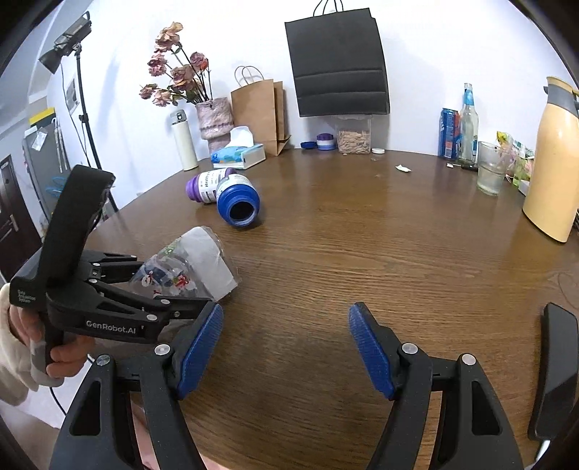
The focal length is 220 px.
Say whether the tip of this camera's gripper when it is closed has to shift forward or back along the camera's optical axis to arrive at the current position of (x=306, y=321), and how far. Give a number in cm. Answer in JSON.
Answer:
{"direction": "forward", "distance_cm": 5.5}

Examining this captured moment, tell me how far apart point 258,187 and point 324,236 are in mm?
237

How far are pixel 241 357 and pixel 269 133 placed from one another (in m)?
0.661

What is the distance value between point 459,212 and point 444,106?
45.7cm

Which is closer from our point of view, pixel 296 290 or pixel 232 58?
pixel 296 290

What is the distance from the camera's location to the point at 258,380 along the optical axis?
0.145 metres

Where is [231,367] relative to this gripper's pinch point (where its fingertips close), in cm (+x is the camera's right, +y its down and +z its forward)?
(-4.5, 6.1, 2.7)

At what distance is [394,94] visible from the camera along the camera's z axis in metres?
0.506

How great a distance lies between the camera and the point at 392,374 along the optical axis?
0.062 m

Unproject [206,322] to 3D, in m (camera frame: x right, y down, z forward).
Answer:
(-0.036, 0.034, 0.091)

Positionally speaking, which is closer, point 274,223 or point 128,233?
point 274,223

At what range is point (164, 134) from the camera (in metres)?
0.907

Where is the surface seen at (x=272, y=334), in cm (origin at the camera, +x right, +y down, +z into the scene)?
(-1.1, 7.5, 17.8)

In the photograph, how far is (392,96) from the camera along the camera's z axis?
51.5cm

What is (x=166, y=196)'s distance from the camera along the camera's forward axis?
53.8 centimetres

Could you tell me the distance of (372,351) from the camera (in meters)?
0.079

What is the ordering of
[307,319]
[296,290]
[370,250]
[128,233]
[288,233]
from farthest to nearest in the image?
[128,233] > [288,233] > [370,250] > [296,290] > [307,319]

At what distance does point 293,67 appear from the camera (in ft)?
1.562

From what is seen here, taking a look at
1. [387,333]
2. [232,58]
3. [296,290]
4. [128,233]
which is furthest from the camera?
[232,58]

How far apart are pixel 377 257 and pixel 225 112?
731 millimetres

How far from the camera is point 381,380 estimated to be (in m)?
0.065

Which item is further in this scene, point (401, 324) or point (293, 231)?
point (293, 231)

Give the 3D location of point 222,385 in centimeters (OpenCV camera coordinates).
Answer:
(-4.9, 10.8, 14.2)

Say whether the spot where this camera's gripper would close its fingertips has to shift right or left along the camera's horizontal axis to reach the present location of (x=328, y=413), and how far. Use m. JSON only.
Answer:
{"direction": "right", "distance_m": 0.028}

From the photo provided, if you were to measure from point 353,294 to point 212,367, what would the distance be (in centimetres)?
14.2

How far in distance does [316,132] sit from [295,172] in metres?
0.295

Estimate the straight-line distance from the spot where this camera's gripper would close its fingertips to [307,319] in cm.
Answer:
6.5
